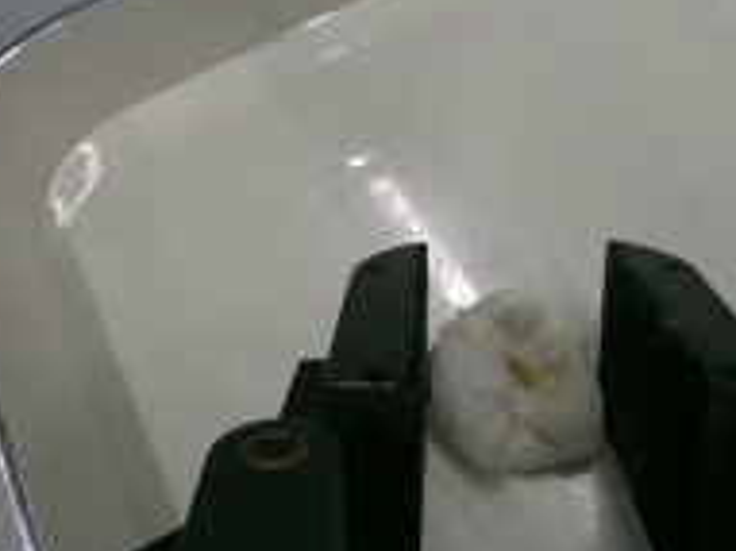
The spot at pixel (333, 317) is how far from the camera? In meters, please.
roughly 0.123 m
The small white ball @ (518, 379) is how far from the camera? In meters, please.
roughly 0.091 m
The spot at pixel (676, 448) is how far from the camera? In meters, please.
roughly 0.073 m
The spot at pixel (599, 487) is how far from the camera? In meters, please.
roughly 0.104 m
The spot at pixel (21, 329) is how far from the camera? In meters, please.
roughly 0.122 m
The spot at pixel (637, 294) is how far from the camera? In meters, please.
roughly 0.082 m
